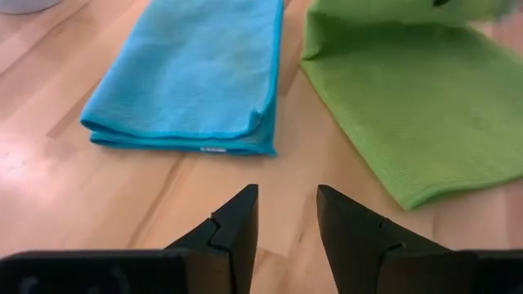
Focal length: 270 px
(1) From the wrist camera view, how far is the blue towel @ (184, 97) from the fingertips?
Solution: 6.1in
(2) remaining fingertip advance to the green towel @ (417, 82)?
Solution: 6.2in
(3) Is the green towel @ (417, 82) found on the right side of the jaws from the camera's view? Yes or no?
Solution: yes
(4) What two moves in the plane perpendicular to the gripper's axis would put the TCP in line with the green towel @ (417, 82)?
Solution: right: 5.3in, up: 1.2in
